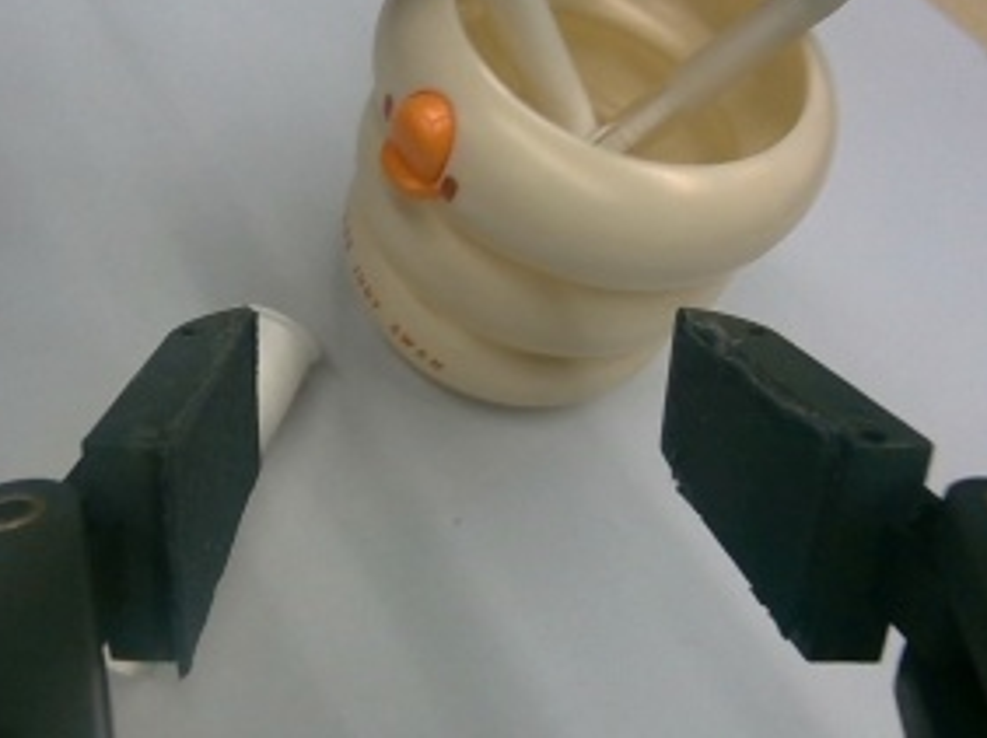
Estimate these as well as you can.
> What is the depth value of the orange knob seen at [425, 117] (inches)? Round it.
About 6 inches
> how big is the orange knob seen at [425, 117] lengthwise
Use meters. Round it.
About 0.02 meters
